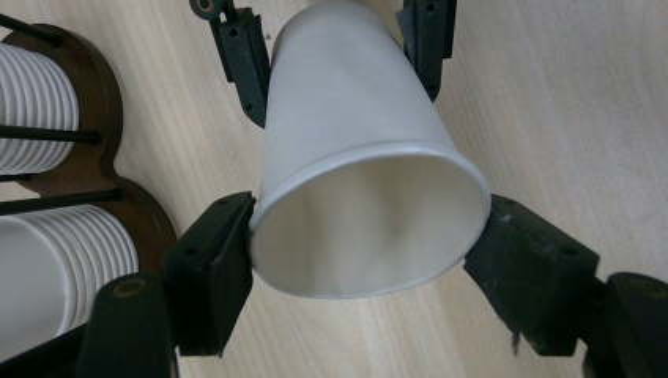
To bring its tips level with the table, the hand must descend 6.8 cm.
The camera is 18.0 cm above the table.
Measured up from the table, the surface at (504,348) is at 0.0 cm.
